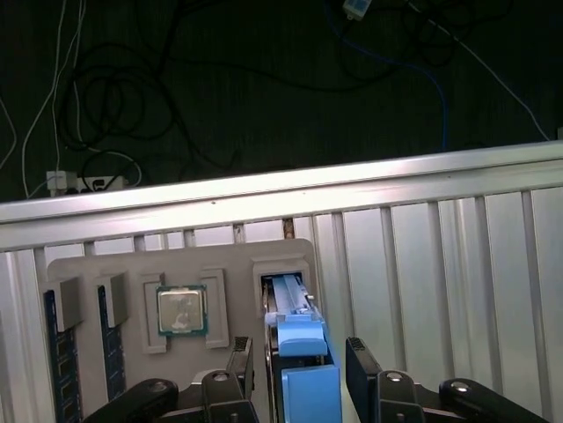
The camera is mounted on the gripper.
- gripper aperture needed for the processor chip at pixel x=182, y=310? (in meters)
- 0.035 meters
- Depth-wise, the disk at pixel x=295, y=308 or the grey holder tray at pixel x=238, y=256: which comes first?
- the disk
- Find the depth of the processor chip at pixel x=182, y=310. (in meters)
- 0.259 meters
